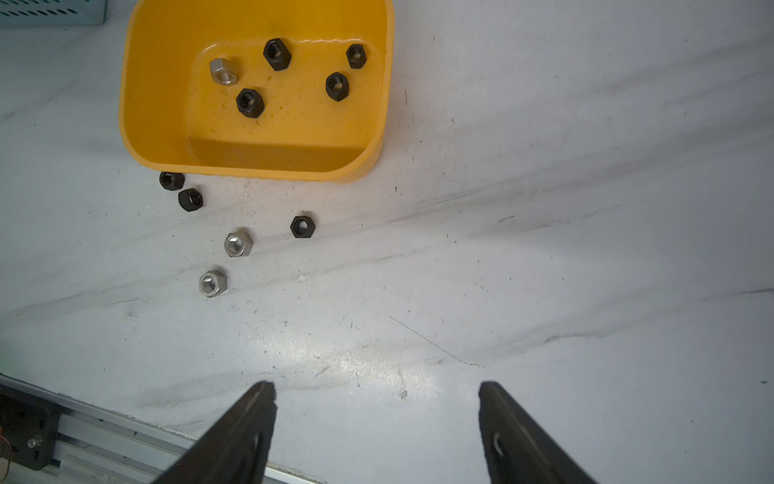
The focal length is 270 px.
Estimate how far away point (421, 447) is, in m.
0.256
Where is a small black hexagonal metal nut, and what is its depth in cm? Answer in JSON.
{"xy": [248, 99], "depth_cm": 28.9}
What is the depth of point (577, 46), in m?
0.246
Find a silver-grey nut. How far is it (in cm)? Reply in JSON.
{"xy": [213, 279], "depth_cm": 29.2}
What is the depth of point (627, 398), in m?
0.231
